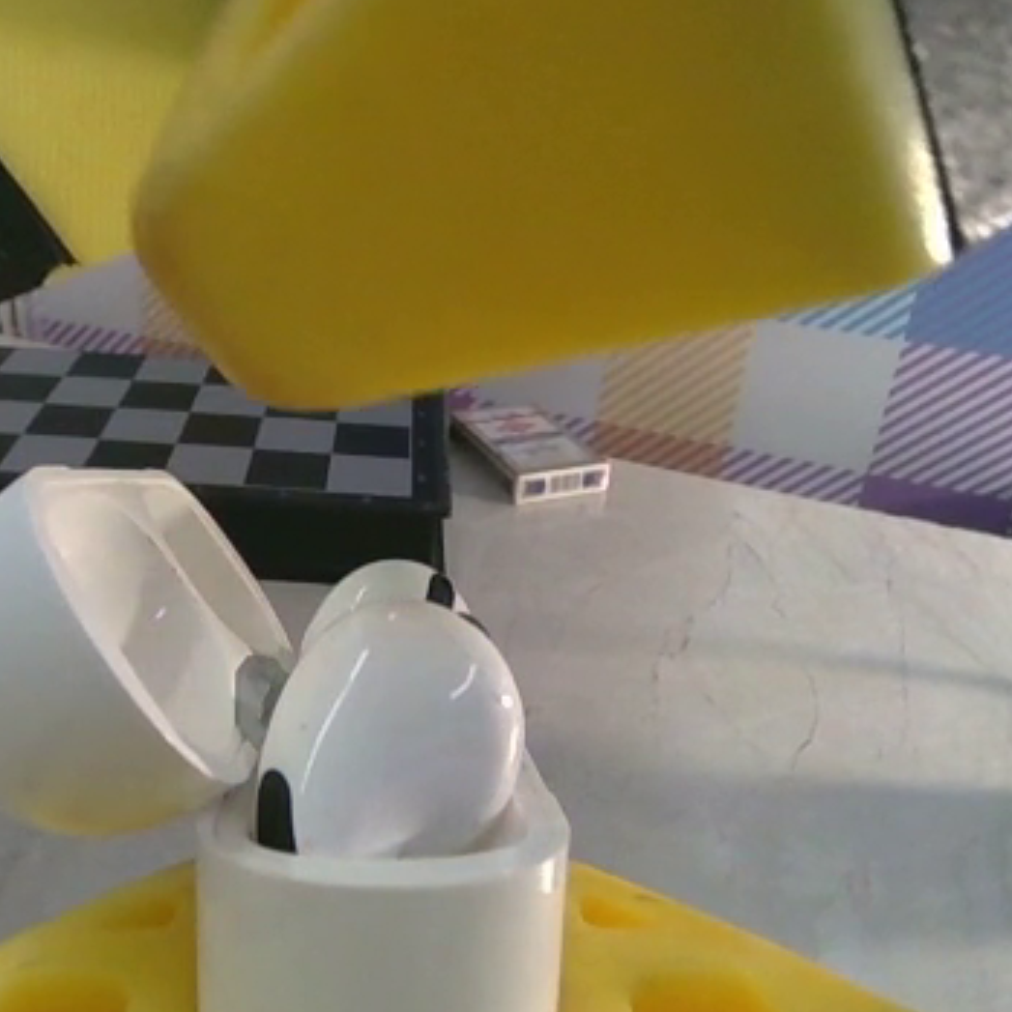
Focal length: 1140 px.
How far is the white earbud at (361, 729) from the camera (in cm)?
6.3
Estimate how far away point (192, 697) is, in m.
0.064
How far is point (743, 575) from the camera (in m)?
0.577
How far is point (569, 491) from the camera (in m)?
0.641
